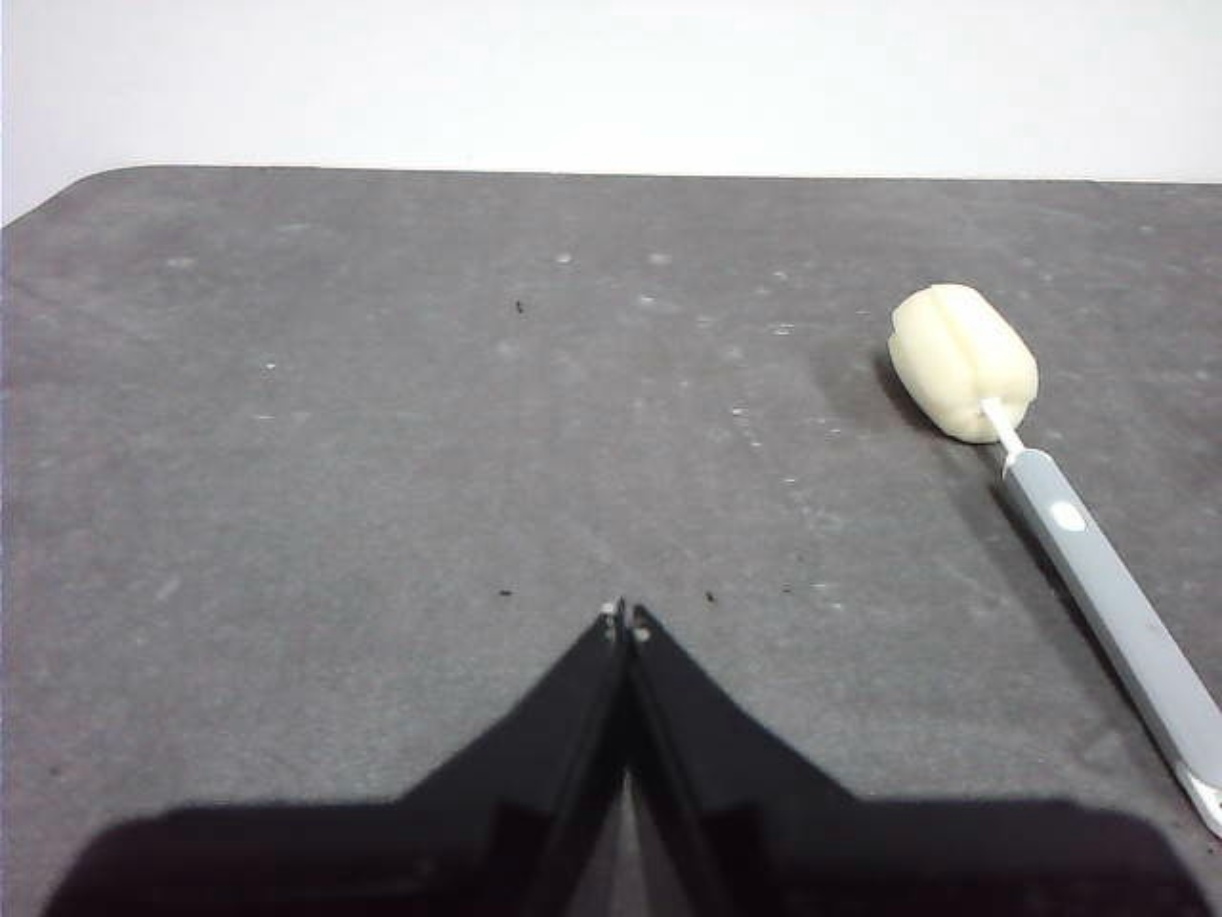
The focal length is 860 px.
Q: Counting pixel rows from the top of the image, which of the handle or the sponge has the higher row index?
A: the handle
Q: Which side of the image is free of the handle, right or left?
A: left
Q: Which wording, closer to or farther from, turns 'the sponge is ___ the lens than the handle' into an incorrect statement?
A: closer to
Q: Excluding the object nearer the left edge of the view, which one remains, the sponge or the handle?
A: the handle
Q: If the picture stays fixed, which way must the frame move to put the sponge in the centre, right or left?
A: right
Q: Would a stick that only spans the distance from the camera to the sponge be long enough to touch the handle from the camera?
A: yes
